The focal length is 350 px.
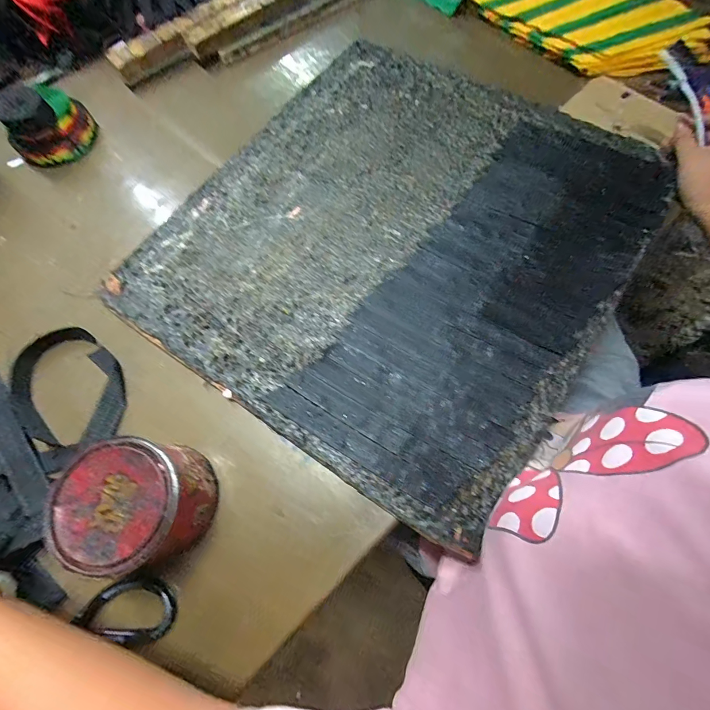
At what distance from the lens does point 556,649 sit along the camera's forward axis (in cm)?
17.8

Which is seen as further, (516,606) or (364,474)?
(364,474)

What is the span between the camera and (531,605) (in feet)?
0.675

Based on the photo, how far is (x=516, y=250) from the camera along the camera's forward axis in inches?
17.01

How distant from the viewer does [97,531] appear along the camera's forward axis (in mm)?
278

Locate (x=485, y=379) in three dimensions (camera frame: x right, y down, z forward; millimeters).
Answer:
(138, 27, 377)

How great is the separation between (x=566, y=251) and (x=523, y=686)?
425mm

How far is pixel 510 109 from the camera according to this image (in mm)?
513

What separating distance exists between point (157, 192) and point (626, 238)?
2.069ft

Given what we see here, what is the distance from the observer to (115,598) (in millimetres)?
327

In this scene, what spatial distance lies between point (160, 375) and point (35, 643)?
24.7 cm

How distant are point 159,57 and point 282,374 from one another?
1.930 ft

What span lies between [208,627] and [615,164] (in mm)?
698

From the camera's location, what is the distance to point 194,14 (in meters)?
0.586

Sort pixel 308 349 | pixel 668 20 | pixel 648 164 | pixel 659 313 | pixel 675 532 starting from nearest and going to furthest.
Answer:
pixel 675 532 < pixel 308 349 < pixel 648 164 < pixel 668 20 < pixel 659 313

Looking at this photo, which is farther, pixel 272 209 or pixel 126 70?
pixel 126 70

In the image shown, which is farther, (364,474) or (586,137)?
(586,137)

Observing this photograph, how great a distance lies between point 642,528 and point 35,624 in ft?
1.279

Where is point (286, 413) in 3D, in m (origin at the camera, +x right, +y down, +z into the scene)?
(-0.072, 0.062, 0.374)

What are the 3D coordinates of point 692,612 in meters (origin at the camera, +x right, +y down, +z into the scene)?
(0.147, 0.112, 0.155)

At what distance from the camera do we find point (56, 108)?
508mm

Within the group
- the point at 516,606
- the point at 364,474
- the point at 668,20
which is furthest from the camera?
the point at 668,20

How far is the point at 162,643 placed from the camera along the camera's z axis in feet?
1.014
